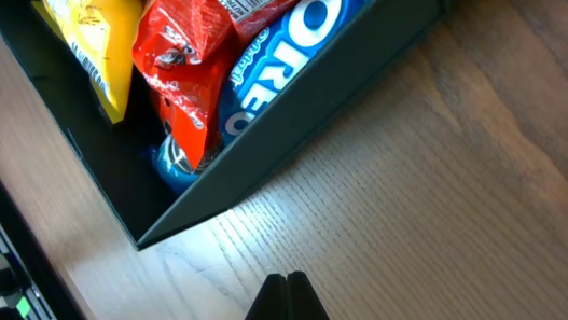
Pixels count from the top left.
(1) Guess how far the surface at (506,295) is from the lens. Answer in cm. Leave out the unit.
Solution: 17.6
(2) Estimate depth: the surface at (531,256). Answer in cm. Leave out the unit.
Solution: 16.9
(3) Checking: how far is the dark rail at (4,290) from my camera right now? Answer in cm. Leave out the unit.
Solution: 35.8
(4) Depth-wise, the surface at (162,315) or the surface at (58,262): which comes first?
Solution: surface at (162,315)
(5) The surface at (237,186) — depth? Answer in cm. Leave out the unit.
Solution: 20.6
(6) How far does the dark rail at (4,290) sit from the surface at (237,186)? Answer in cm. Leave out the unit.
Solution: 32.9
